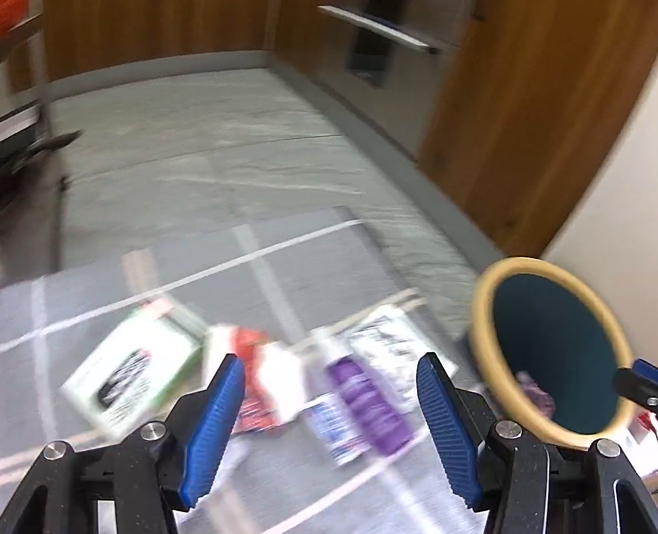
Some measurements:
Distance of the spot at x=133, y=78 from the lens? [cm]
120.3
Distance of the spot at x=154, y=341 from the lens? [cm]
26.8
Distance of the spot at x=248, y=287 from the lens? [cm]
34.7
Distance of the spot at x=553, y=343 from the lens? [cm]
45.1
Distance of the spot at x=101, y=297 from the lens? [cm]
30.0
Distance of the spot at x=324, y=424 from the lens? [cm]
25.7
